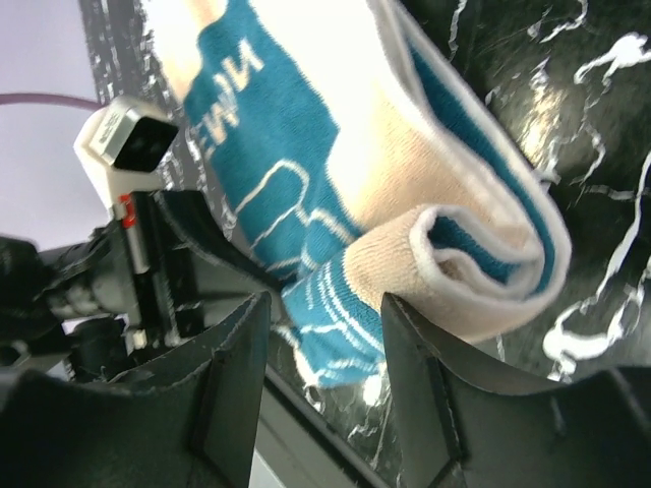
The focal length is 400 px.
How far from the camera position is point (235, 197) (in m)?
0.281

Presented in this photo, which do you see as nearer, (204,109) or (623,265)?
(623,265)

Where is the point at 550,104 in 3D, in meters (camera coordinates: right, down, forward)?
(0.081, -0.053, 0.145)

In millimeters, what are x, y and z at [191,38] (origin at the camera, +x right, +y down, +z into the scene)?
(-91, -138, 260)

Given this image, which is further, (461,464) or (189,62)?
(189,62)

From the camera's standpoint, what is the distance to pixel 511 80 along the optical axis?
0.153m

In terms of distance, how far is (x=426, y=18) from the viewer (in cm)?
17.1

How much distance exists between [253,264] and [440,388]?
0.681ft

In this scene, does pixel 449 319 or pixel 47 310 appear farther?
pixel 47 310

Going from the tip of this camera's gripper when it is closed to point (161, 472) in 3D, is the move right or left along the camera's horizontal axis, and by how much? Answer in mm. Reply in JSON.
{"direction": "left", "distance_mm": 24}

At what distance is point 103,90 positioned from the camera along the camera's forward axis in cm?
55.4

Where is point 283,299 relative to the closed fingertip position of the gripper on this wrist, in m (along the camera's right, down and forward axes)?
(-0.026, 0.011, 0.090)

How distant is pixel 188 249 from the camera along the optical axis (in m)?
0.247

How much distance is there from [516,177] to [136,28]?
420 mm

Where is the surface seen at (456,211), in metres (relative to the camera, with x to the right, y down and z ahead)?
(0.044, -0.013, 0.139)

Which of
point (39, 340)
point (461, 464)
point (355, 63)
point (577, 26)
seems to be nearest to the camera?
point (461, 464)

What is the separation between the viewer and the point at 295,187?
0.789ft

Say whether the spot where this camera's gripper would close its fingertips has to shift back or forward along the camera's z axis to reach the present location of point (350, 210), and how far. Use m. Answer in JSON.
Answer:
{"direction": "forward", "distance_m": 0.034}

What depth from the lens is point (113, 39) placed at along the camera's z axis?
0.465 metres

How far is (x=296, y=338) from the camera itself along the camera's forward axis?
0.825ft

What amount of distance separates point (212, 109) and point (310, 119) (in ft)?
0.305

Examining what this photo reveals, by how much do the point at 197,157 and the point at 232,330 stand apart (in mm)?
318

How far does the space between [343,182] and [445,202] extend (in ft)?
0.164

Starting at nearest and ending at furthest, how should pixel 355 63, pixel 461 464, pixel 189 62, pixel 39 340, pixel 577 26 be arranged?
1. pixel 461 464
2. pixel 577 26
3. pixel 355 63
4. pixel 189 62
5. pixel 39 340

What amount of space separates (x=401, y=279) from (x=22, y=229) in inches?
28.54

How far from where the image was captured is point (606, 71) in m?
0.130

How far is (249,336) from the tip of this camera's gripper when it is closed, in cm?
4.6
